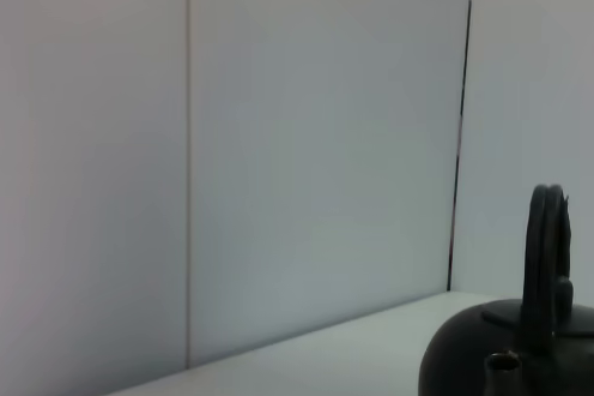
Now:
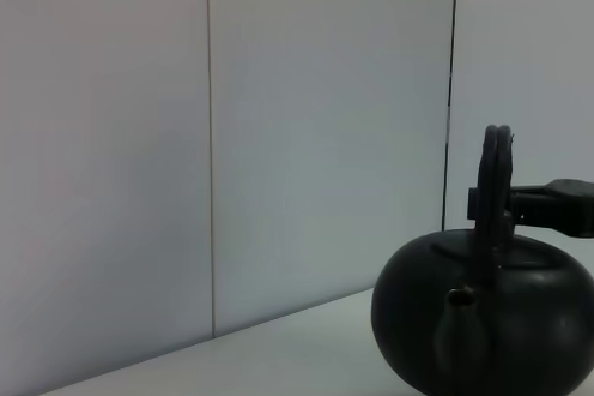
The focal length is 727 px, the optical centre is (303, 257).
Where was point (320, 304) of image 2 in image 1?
[312, 328]
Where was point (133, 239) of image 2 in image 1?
[94, 252]
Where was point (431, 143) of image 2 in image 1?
[440, 155]
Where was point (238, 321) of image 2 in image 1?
[218, 347]
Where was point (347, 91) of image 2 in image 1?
[349, 94]
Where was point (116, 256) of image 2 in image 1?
[73, 271]
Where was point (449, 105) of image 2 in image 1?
[461, 114]
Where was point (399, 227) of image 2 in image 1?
[402, 245]
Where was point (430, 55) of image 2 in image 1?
[442, 59]
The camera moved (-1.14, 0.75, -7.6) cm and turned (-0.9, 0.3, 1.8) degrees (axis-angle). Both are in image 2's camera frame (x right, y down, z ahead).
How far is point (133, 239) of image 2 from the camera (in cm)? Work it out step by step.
In image 1: (94, 252)
Lens distortion: small
Without the rotation = (94, 252) rotated by (0.9, -0.3, -1.8) degrees = (90, 247)
Disparity in x = 90 - 133 = -43 px
Pixels from centre = 90 - 303 = -213 px
Depth = (focal length * move right - pixels from centre * move ahead) / disparity = (727 * (-1.14) - (-213) * (-7.6)) / (-43) = (-828.78 - 1618.8) / (-43) = -2447.58 / (-43) = 56.9 cm
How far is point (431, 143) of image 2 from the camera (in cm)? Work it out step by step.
In image 1: (440, 155)
Lens distortion: small
Without the rotation = (440, 155) rotated by (0.9, -0.3, -1.8) degrees = (433, 139)
Disparity in y = 139 - 143 = -4 px, too small to triangulate
Estimated depth: about 90.0 cm
